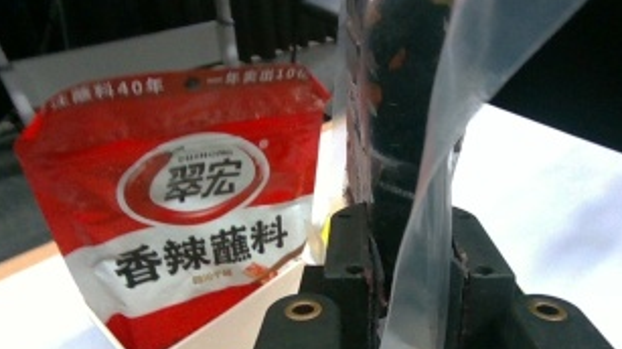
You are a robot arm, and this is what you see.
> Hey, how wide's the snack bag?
roughly 7 inches
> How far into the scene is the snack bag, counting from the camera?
roughly 9 inches
